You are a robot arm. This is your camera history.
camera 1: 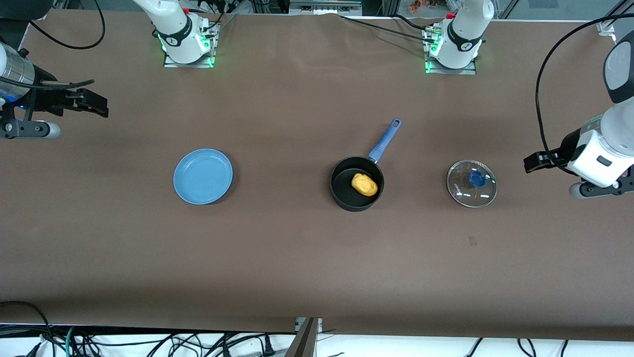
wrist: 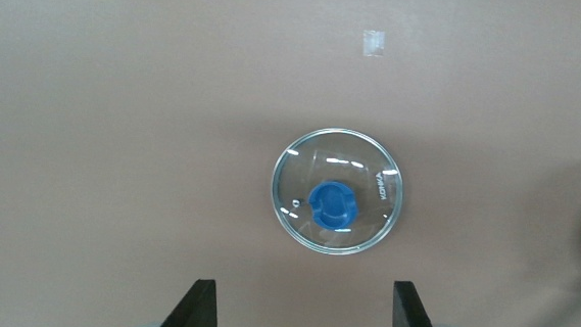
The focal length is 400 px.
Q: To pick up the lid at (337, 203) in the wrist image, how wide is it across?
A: 17.0 centimetres
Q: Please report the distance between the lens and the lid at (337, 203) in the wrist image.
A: 46.6 centimetres
